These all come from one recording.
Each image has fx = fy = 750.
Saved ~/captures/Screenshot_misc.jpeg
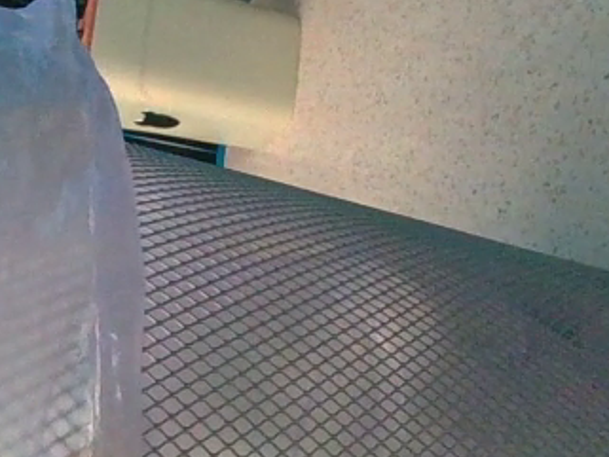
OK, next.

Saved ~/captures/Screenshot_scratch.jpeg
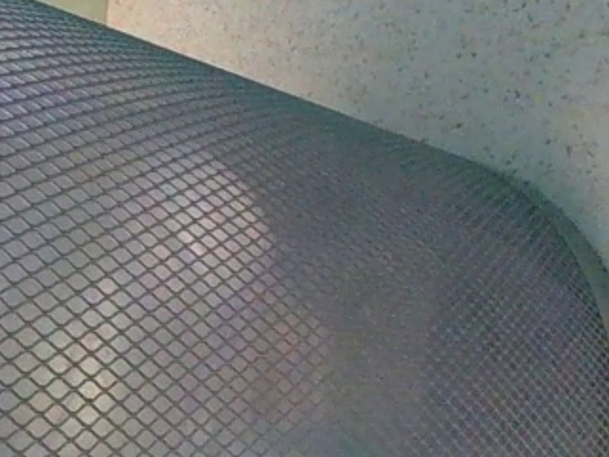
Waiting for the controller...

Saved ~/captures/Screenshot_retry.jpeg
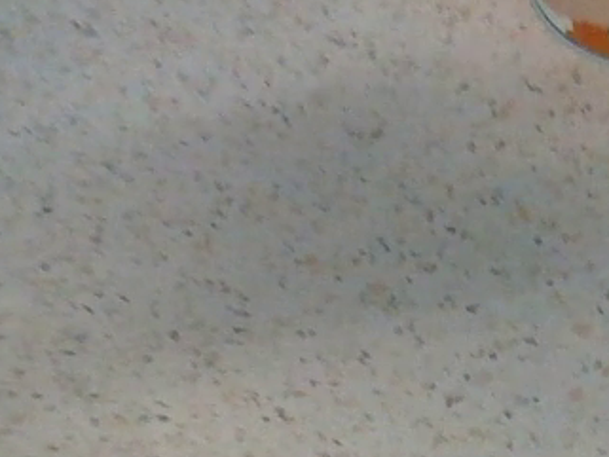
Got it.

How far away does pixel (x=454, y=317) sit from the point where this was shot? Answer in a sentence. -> In camera coordinates, pixel (x=454, y=317) has a depth of 8.3 inches.
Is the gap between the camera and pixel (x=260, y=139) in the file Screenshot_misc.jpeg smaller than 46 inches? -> Yes.
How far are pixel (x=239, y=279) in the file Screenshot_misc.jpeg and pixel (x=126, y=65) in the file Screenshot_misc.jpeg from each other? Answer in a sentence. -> A string stretched from pixel (x=239, y=279) in the file Screenshot_misc.jpeg to pixel (x=126, y=65) in the file Screenshot_misc.jpeg would measure 20.3 inches.
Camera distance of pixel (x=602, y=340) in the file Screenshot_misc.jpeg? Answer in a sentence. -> The depth of pixel (x=602, y=340) in the file Screenshot_misc.jpeg is 8.9 inches.
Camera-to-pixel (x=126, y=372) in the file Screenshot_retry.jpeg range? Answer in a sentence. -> The camera depth at pixel (x=126, y=372) in the file Screenshot_retry.jpeg is 8.7 inches.
